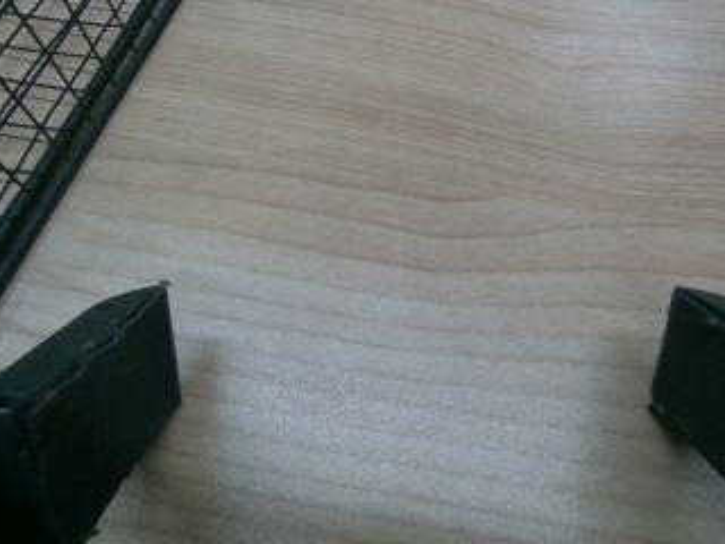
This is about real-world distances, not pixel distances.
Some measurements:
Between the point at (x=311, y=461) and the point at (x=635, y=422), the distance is 6 cm.
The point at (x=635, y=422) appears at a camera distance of 9 cm.
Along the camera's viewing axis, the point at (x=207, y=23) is 14 cm out.
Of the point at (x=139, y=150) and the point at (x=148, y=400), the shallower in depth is the point at (x=148, y=400).
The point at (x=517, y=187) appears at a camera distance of 12 cm.
